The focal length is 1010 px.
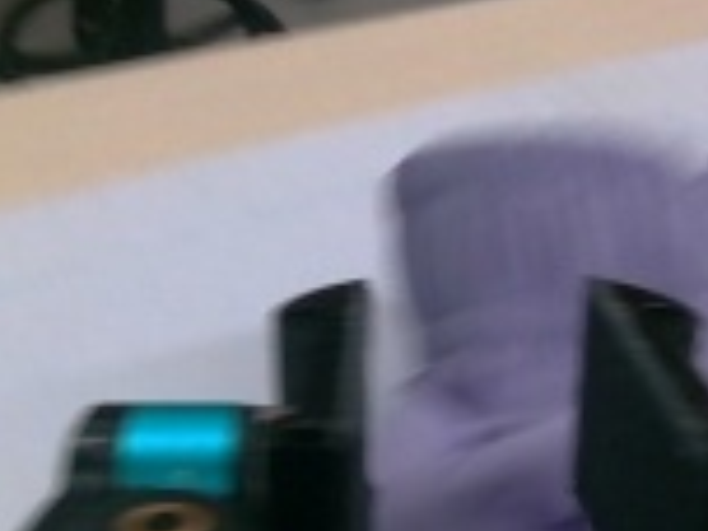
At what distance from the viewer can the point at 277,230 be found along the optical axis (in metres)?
0.244

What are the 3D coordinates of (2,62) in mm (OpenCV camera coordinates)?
(-404, -231, 1205)

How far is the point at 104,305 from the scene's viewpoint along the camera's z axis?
8.73 inches

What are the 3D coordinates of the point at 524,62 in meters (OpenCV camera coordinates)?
(0.051, -0.060, 0.309)

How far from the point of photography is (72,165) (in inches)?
10.04

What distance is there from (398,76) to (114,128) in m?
0.082

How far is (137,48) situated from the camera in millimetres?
1140

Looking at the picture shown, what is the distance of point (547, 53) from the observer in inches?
12.44

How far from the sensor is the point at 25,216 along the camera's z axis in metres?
0.238

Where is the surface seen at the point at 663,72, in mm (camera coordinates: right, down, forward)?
(96, -59, 315)

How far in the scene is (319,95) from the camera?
287 millimetres

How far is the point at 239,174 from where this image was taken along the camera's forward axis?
0.844 ft

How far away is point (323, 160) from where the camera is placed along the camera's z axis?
0.265 m
